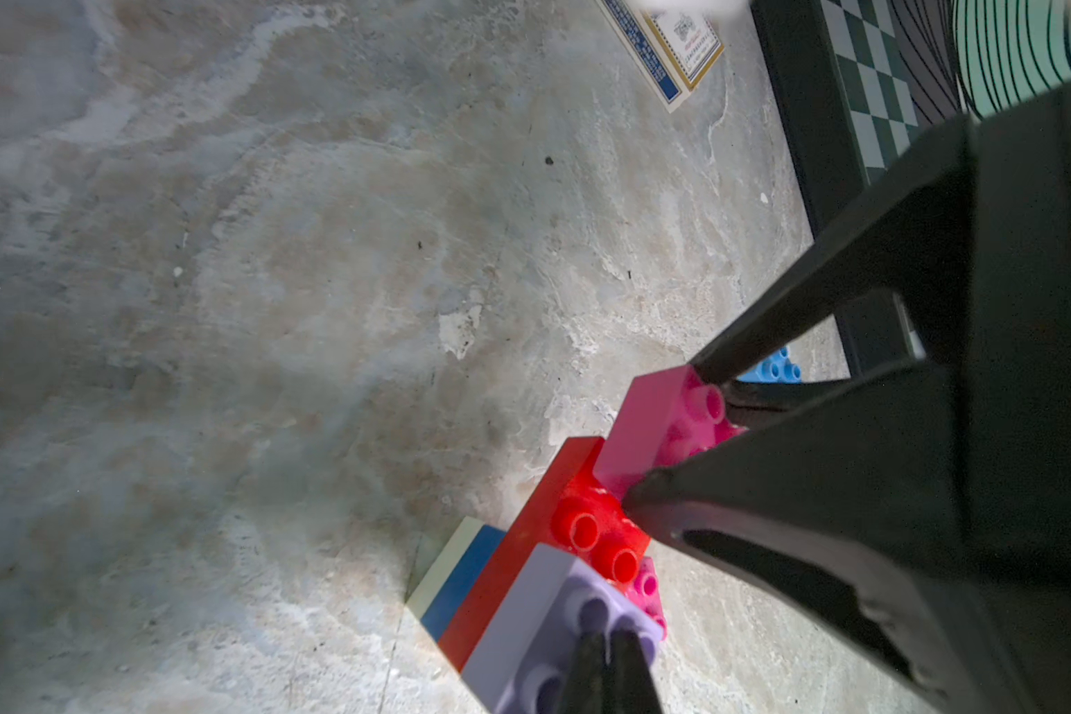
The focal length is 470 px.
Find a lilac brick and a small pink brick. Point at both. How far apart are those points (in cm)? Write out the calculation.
Lilac brick: pixel (559, 603), depth ≈ 9.4 cm
Small pink brick: pixel (670, 424), depth ≈ 11.3 cm
Gap in the image plane ≈ 4.1 cm
Depth gap = 11.3 - 9.4 = 1.9 cm
Total distance = sqrt(gap in the image plane^2 + depth gap^2) = sqrt(4.1^2 + 1.9^2) = 4.5 cm
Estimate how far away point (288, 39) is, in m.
0.155
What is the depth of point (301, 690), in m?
0.132
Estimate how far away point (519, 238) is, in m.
0.197
